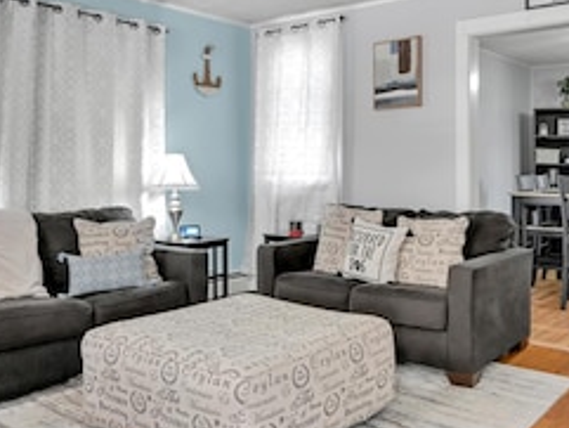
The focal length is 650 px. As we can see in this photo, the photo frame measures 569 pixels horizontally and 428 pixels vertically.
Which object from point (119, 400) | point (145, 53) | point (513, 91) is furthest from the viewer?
point (513, 91)

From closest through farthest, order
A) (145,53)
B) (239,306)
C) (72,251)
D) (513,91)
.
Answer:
(239,306) < (72,251) < (145,53) < (513,91)

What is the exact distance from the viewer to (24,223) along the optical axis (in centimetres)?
385

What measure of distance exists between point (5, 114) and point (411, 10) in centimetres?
288

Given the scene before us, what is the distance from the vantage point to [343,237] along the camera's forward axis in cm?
424

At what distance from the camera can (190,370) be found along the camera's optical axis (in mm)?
2473

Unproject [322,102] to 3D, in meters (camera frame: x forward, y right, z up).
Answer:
(5.24, 0.33, 0.92)

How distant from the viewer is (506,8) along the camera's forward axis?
13.8 feet

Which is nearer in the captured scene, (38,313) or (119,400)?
(119,400)

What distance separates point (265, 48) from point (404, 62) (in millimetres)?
1365

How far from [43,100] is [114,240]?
1149 mm

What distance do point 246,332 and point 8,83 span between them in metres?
2.51

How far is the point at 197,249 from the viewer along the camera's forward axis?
4329 millimetres

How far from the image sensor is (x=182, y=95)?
5.33 meters

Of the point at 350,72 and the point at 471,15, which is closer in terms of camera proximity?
the point at 471,15

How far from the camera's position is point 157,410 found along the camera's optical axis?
2.58 meters

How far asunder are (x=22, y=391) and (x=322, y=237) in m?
1.94

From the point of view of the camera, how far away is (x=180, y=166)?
4805 millimetres

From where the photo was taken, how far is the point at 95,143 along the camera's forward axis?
4669 mm

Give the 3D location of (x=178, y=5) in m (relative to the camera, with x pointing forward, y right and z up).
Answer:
(5.19, -0.83, 1.67)

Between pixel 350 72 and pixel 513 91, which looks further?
pixel 513 91

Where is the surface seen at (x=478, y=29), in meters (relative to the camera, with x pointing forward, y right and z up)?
(4.36, 1.36, 1.30)

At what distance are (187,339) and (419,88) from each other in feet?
9.27
